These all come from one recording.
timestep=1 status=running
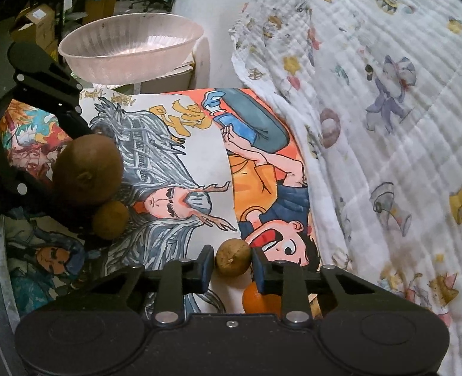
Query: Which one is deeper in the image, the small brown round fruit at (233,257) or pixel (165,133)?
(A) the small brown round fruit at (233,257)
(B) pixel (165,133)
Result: (B) pixel (165,133)
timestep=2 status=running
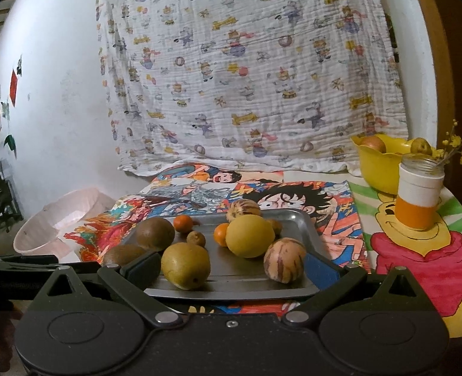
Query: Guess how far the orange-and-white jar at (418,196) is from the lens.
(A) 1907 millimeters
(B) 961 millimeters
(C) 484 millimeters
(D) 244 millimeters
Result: (D) 244 millimeters
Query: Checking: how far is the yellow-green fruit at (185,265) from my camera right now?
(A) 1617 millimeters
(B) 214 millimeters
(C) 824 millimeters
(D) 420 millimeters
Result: (B) 214 millimeters
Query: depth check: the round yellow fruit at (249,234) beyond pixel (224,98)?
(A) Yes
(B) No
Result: (B) No
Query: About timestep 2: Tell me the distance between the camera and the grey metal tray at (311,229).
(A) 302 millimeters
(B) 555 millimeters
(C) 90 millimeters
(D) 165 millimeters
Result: (A) 302 millimeters
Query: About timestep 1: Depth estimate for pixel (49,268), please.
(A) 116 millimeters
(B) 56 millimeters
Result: (A) 116 millimeters
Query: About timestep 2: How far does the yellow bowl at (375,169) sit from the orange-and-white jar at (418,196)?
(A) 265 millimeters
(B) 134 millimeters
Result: (B) 134 millimeters
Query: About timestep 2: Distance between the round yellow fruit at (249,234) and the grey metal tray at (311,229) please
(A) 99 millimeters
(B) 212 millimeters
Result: (A) 99 millimeters
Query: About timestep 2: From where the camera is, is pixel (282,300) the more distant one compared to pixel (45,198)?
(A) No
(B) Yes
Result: (A) No
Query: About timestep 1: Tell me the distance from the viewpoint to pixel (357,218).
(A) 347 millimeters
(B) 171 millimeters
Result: (B) 171 millimeters
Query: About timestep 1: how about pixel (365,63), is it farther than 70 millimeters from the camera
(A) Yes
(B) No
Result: (A) Yes
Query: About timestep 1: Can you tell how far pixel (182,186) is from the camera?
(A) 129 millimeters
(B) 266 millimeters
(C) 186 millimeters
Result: (C) 186 millimeters
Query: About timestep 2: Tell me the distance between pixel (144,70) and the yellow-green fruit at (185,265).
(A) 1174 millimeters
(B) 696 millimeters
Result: (B) 696 millimeters
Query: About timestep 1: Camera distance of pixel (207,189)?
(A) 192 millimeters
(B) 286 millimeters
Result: (A) 192 millimeters
